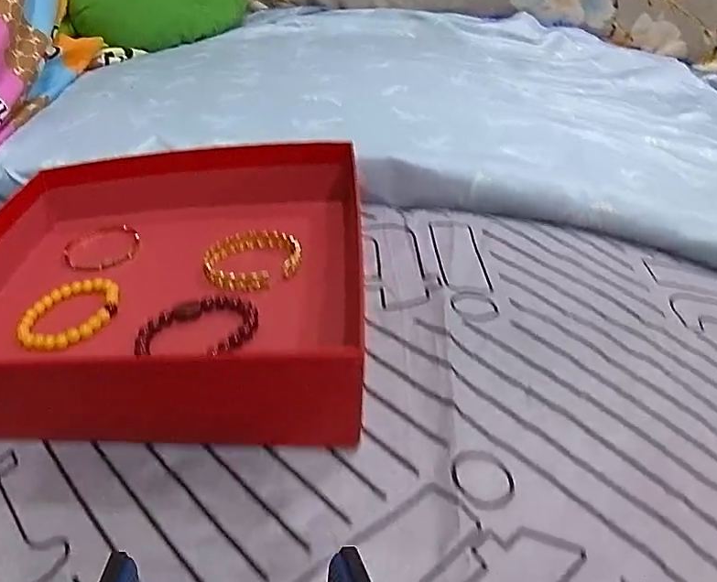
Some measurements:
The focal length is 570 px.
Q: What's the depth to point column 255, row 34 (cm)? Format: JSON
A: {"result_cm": 93.1}
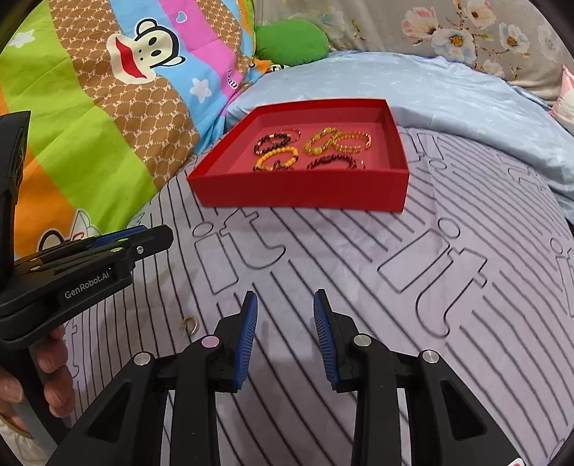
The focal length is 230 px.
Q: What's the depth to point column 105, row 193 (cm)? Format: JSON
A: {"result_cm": 29.2}
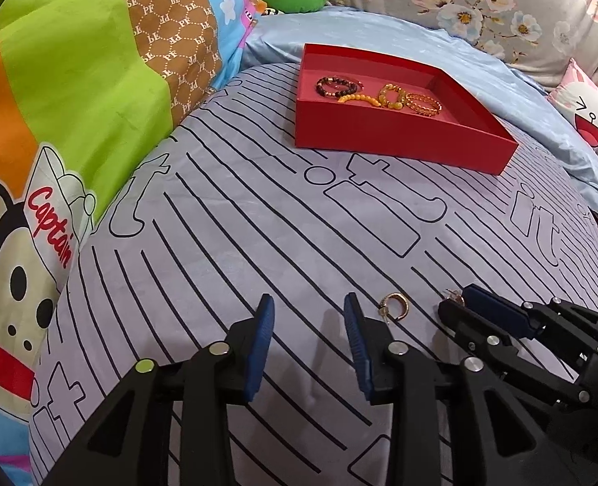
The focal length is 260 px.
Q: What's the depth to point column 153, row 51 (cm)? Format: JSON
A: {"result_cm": 19.3}
